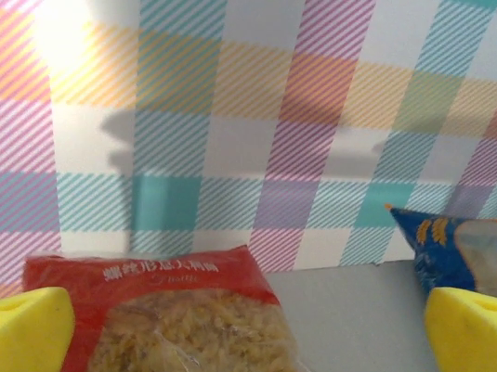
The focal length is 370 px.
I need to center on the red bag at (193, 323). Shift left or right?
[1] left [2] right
[1] left
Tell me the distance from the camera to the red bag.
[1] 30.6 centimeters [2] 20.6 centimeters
[2] 20.6 centimeters
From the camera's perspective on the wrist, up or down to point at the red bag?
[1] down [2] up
[1] down
